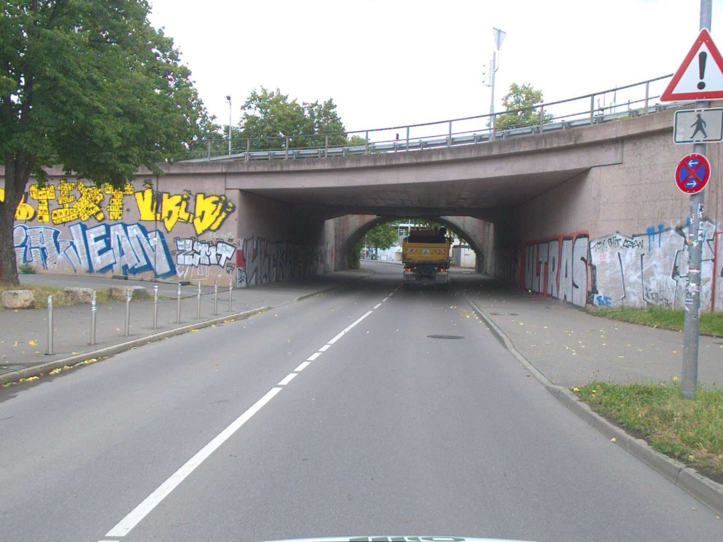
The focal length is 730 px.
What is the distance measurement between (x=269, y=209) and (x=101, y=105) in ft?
69.6

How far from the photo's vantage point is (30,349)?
12258mm

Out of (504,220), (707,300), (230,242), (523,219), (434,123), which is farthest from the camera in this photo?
(504,220)

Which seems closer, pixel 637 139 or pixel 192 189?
pixel 637 139

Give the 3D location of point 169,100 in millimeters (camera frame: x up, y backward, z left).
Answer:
(5328, -23852, 6264)

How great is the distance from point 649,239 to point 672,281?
4.68 feet

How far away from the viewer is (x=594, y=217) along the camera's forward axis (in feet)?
76.4

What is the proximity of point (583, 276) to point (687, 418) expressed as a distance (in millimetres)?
18493

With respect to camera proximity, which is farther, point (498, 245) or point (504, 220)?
point (498, 245)

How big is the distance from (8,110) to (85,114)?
3.37 meters

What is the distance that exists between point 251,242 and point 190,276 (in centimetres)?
342

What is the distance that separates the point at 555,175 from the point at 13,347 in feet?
63.1

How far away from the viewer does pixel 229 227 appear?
3405 cm

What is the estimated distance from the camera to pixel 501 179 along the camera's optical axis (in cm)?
2771

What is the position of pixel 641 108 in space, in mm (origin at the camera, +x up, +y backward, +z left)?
(4869, -22831, -8814)

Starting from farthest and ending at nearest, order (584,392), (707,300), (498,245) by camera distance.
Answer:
(498,245) → (707,300) → (584,392)

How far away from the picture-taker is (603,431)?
7189 millimetres

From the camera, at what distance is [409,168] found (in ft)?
96.8

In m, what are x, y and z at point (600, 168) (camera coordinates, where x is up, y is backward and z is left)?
(3.12, -23.14, -7.61)

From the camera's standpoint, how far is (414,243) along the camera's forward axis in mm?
39173

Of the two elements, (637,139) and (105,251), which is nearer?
(637,139)

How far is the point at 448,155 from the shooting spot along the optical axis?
27.8m

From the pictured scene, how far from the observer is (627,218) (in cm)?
2224
